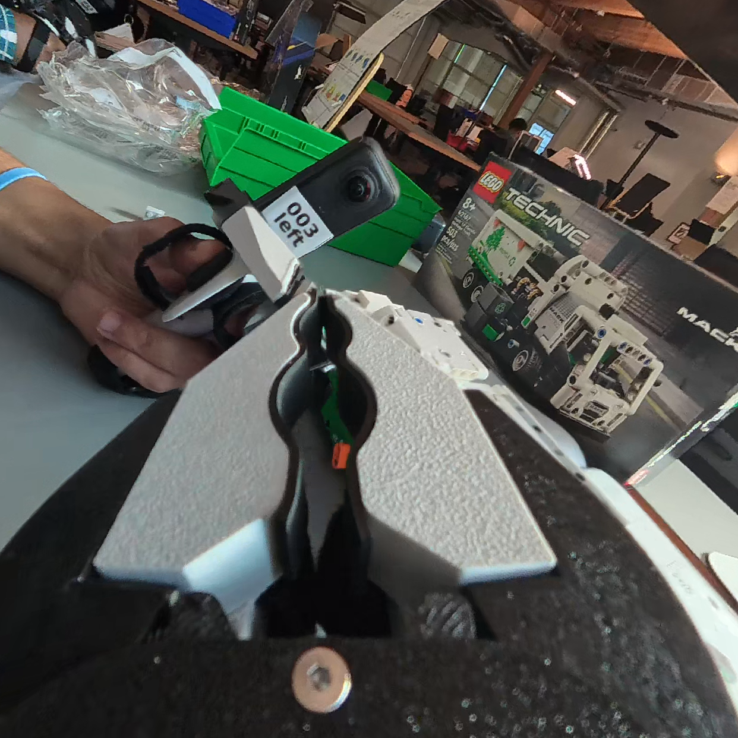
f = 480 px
Point x=379, y=330 is at a depth of 11.5 cm.
The estimated depth of point x=237, y=124 from the camera is 66.1 cm.
The estimated distance from point x=336, y=508 to point x=379, y=330 is 18.5 cm.
